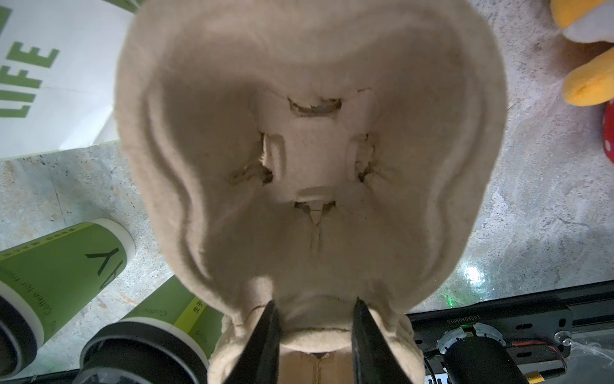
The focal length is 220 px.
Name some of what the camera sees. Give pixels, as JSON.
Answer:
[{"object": "top brown pulp cup carrier", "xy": [309, 140]}]

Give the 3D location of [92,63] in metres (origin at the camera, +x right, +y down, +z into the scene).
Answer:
(-0.117, -0.062, 0.113)

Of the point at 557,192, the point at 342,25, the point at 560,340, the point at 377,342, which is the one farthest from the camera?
the point at 560,340

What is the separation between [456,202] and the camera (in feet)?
0.217

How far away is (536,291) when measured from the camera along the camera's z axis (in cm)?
22.4

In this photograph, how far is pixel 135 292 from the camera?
276mm

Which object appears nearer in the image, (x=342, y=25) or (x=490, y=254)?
(x=342, y=25)

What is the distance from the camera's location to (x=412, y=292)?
81 mm

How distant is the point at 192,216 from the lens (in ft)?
0.232

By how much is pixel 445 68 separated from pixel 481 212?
199mm

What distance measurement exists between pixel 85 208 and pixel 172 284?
0.157m

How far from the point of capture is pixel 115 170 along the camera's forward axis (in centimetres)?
22.4

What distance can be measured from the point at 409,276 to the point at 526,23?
200mm

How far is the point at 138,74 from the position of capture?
1.99 inches

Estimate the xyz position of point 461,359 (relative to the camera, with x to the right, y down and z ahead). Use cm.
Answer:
(14.1, 15.4, 20.8)

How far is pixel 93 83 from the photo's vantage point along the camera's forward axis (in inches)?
4.86

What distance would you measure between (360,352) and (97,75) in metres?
0.183

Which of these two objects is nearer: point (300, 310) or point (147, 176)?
point (147, 176)
